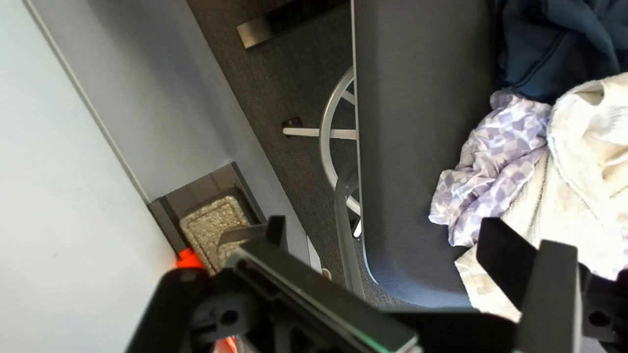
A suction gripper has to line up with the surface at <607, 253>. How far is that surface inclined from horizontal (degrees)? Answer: 19°
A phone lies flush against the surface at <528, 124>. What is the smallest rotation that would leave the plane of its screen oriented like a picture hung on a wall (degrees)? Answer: 73°
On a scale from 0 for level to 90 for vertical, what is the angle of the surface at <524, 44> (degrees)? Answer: 18°
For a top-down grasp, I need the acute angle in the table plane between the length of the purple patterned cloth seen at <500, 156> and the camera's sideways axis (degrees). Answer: 63°
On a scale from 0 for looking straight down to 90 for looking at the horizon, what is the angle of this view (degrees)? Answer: 11°
